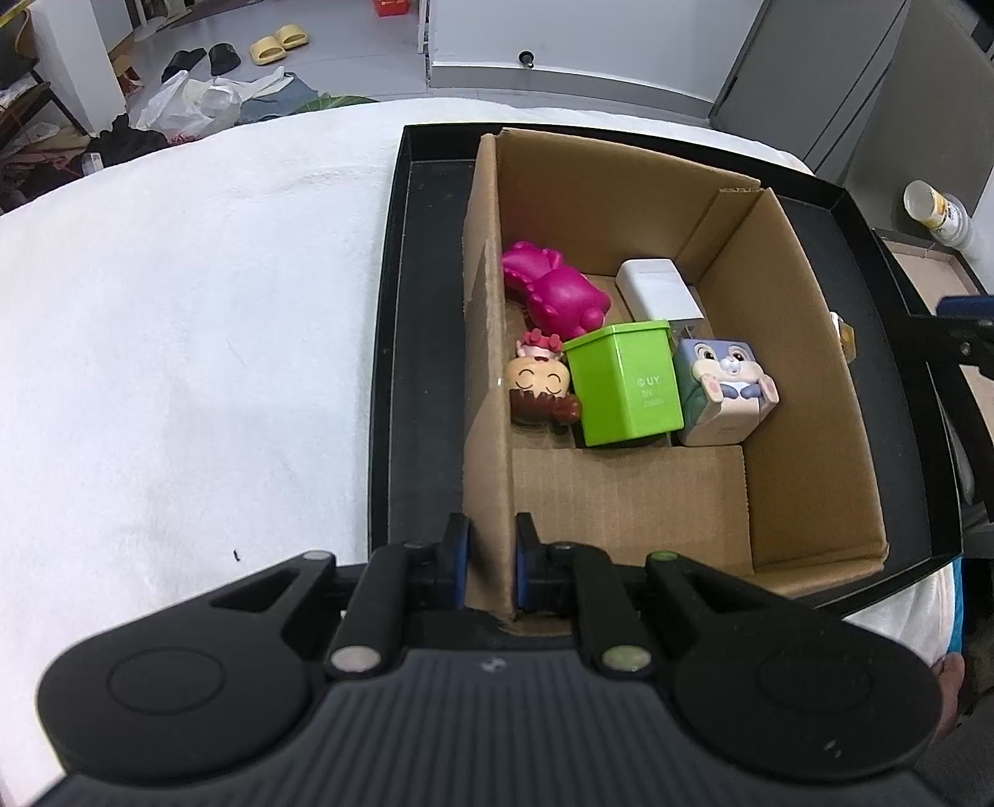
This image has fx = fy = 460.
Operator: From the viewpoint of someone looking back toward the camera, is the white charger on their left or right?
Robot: left
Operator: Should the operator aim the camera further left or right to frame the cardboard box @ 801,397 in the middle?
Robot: right
